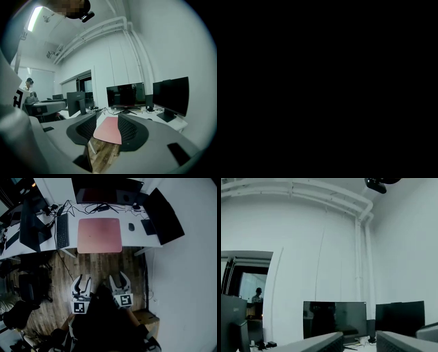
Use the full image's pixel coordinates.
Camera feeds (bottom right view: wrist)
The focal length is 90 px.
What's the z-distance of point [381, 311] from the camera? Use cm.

Roughly 77.6 cm from the viewpoint.

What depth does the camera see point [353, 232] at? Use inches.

64.2 in from the camera.

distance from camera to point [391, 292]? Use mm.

Roughly 1026 mm from the viewpoint.

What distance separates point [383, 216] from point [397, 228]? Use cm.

Just about 59.7 cm.

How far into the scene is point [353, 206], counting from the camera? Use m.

1.531 m, roughly.

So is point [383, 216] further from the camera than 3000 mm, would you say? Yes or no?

no

